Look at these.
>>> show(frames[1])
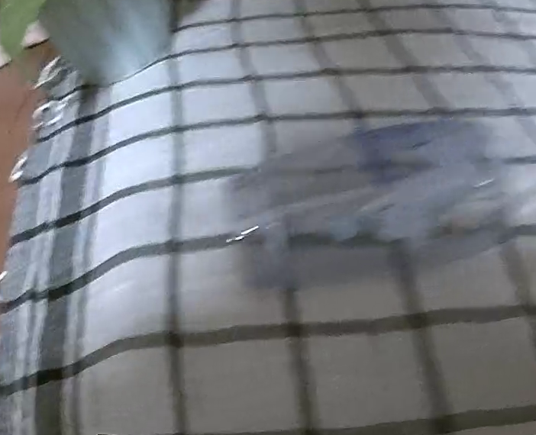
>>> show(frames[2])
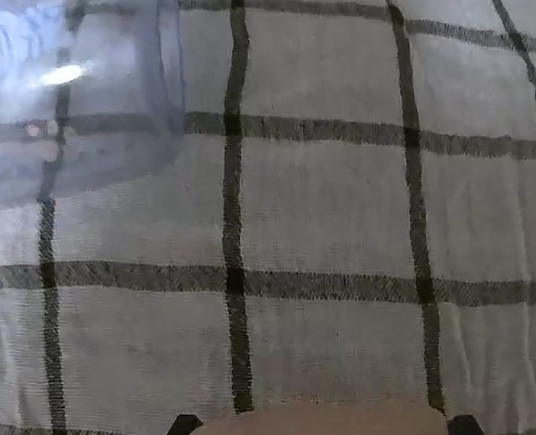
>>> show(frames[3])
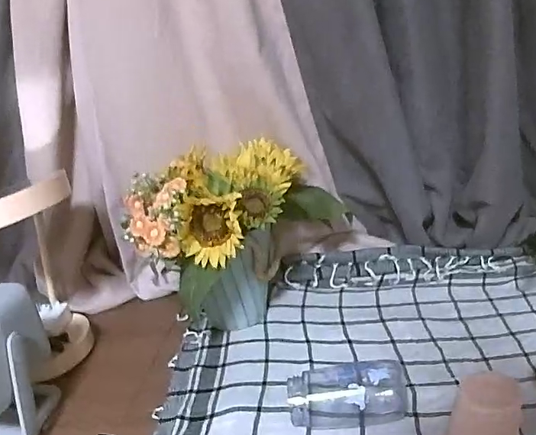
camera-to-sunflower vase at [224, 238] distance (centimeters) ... 58.8
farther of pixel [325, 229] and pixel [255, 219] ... pixel [325, 229]
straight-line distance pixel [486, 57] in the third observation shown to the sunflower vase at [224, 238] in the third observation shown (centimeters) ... 47.1
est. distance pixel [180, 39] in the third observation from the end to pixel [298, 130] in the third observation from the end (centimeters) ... 18.2
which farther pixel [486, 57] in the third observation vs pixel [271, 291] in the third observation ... pixel [271, 291] in the third observation
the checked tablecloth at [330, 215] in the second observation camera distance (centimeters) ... 14.6
